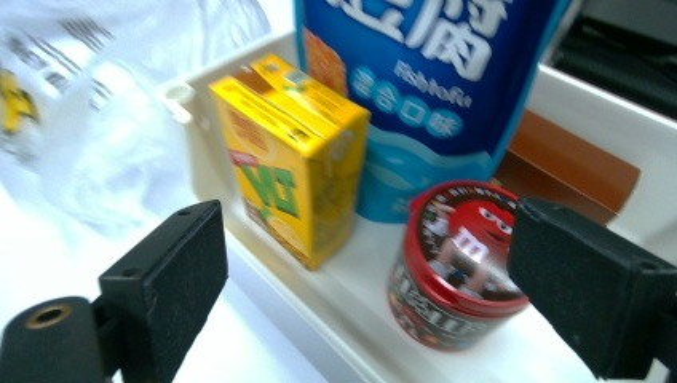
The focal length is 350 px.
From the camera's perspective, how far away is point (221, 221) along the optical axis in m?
0.090

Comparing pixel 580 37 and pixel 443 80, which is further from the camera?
pixel 580 37

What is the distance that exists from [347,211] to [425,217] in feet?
0.189

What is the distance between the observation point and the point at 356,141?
6.38 inches

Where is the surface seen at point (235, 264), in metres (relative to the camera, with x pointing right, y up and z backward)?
(-0.066, -0.047, -0.224)

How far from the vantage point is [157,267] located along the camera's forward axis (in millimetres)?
63

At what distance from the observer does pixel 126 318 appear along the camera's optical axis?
6.0 centimetres

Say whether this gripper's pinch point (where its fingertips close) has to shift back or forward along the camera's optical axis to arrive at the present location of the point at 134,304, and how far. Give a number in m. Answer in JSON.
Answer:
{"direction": "back", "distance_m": 0.053}

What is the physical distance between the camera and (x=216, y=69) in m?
0.218

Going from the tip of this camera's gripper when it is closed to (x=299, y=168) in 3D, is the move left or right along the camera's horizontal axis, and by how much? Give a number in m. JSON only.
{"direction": "left", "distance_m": 0.025}

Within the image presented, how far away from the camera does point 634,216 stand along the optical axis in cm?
23.5

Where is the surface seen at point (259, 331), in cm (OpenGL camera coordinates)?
(-4.5, -8.1, -20.0)

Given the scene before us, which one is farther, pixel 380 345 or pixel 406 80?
pixel 380 345

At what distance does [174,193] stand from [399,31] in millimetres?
195

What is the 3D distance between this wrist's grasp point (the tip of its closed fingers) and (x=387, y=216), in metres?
0.127

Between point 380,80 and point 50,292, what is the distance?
0.229m

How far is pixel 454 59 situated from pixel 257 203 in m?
0.134

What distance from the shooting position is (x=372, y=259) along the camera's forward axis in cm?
23.0

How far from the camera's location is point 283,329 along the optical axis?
20.1cm

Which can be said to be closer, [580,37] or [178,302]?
[178,302]

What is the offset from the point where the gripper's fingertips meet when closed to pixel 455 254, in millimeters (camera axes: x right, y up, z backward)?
(41, -20, -33)

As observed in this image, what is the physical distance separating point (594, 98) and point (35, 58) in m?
0.488

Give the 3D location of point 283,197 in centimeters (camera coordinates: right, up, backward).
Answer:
(-2.8, -0.3, -17.9)

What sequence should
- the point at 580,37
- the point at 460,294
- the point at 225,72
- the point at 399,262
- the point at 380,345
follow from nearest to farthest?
the point at 460,294 < the point at 399,262 < the point at 380,345 < the point at 225,72 < the point at 580,37

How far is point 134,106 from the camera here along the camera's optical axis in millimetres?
240

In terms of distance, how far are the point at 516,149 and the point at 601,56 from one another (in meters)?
1.889

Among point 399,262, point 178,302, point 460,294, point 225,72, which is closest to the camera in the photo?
point 178,302
